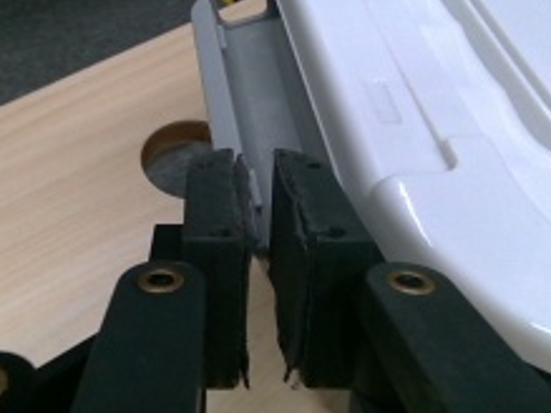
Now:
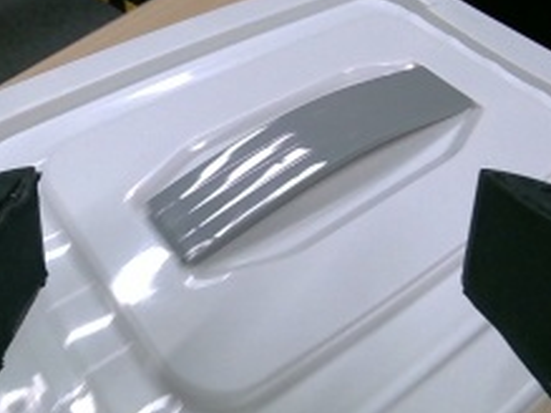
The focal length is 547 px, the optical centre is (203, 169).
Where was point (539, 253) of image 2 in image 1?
on the gripper
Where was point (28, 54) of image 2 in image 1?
[102, 20]
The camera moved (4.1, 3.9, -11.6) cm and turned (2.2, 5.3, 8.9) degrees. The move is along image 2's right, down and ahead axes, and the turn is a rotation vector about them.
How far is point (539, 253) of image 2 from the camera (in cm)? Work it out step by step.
Match in image 1: it moves with the camera, so can't triangulate
Depth ≈ 7.8 cm
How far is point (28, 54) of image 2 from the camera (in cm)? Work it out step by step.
Match in image 1: (102, 20)
Lens distortion: small
With the camera's turn undone = (102, 20) rotated by (-2.2, -5.3, -8.9) degrees = (29, 61)
Parallax in y = 61 - 54 = 7 px, too small to triangulate
Depth ≈ 144.7 cm
